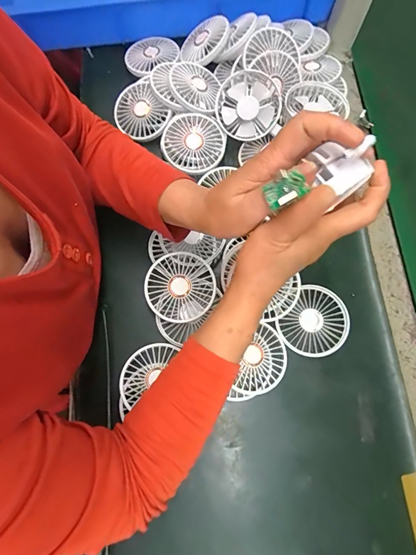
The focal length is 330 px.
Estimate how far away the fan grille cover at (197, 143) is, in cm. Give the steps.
Edges: (159, 143), (226, 143)
True size ~ 9.4 cm
Apparent size = 226 - 159 = 67 px
Depth = focal length * true size / apparent size = 330 * 9.4 / 67 = 46.3 cm
